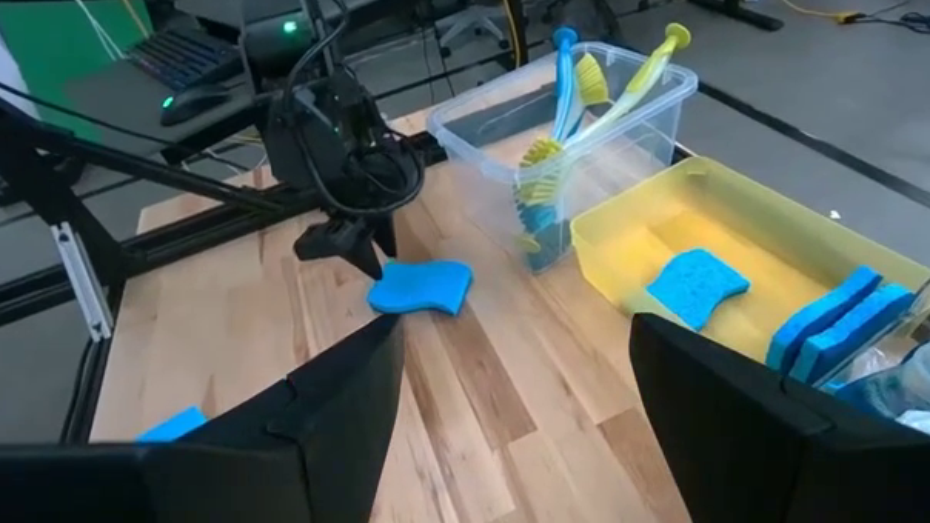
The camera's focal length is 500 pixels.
How far past the fingertips, in the pointing direction, is the bottle, in cm? Leave out the unit. -> 11.4
how far till the fingertips are even with the blue sponge at (699,282)
[cm] Leave out the unit. -> 34.3
To get the tool pointing straight at the bottle, which way do I go and by how much, in cm? Leave out the unit. Positive means right and up. -> [21.2, -9.9]
What's the horizontal offset of the blue sponge at (699,282) from the tool tip in this view, in cm? Leave out the unit. Use signs: + is right. -> 20.2
